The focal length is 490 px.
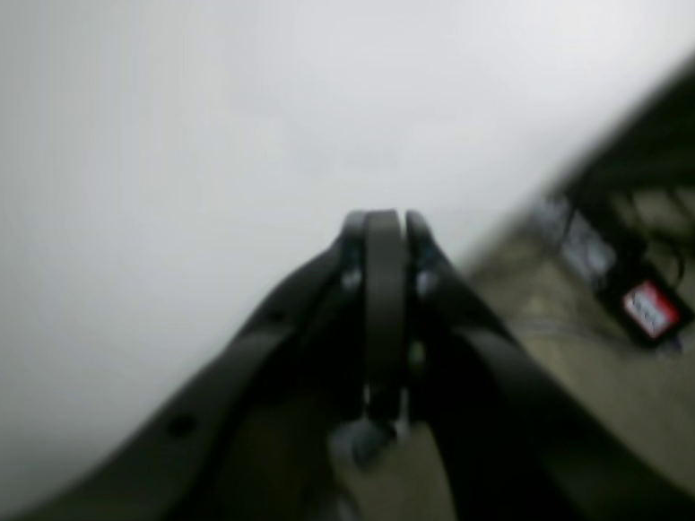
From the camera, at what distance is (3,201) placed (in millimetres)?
175

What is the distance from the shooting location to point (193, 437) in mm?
62

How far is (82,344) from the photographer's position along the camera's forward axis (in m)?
0.177

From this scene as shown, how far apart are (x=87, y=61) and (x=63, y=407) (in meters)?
0.121

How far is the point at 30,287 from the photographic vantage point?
17.7cm

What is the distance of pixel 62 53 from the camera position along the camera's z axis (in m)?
0.165

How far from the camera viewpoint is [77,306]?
0.176m

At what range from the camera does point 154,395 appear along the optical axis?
17.6 cm

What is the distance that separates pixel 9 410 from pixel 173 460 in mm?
164

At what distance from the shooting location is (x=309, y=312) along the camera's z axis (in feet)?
0.284

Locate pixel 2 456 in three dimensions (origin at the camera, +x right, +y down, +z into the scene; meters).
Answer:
(-0.126, 0.072, 0.187)

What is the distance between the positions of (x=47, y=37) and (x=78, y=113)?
2.6 cm

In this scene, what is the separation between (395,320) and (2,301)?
0.156m

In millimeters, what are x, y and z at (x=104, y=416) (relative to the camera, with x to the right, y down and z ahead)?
(-86, 55, 180)

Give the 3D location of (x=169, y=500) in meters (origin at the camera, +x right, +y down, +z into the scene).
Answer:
(-0.019, 0.026, 0.054)

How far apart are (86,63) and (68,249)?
0.206 feet

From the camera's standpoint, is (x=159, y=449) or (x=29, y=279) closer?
(x=159, y=449)

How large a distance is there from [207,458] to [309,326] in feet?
0.096

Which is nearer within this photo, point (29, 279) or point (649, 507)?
point (649, 507)

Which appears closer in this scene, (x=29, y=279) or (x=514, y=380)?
(x=514, y=380)

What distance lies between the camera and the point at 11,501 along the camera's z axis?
0.189 meters
